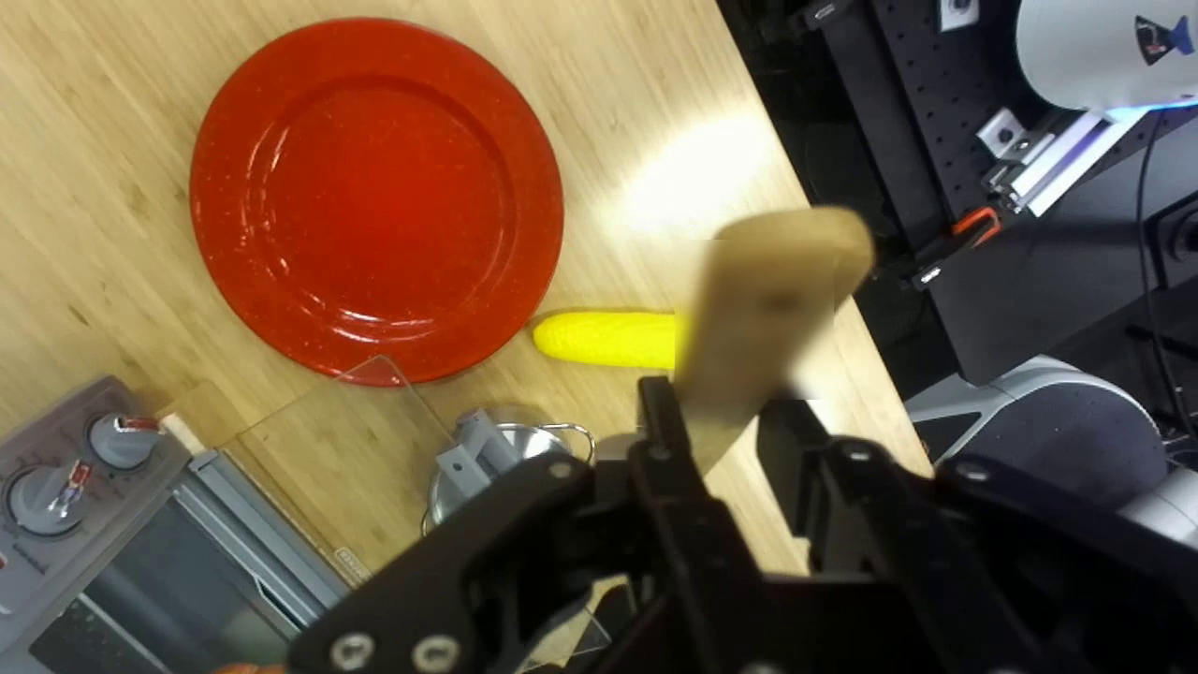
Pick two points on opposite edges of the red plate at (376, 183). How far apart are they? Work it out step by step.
Real size: about 25.6 cm
Opposite edges: (190, 183), (562, 214)
Apparent size = sqrt((562 - 190)^2 + (214 - 183)^2) = 373 px
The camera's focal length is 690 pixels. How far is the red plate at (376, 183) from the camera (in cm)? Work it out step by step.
Distance from the camera = focal length * real size / apparent size = 690 * 25.6 / 373 = 47.4 cm
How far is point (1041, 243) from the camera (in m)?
0.70
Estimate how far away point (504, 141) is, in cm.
49.8
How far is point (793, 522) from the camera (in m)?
0.14
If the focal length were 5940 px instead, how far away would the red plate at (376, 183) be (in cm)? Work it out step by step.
Distance from the camera = focal length * real size / apparent size = 5940 * 25.6 / 373 = 407.7 cm
